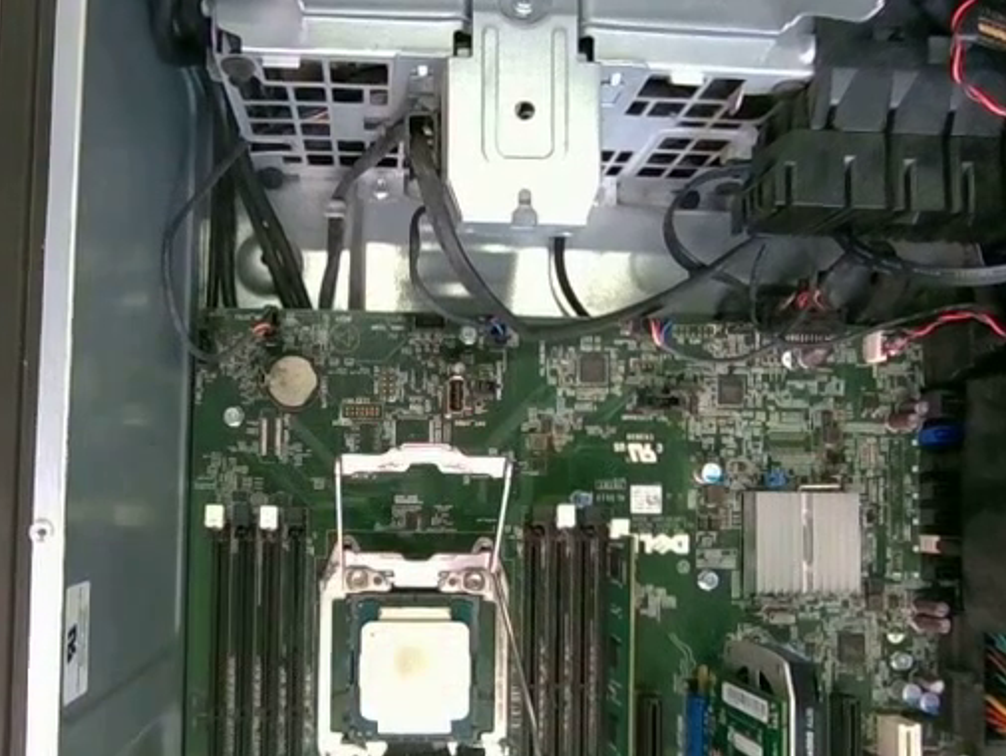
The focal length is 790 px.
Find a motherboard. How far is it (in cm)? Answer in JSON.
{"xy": [611, 562], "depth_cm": 31.1}
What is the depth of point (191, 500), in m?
0.316
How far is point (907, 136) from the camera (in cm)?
25.6
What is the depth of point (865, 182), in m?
0.255
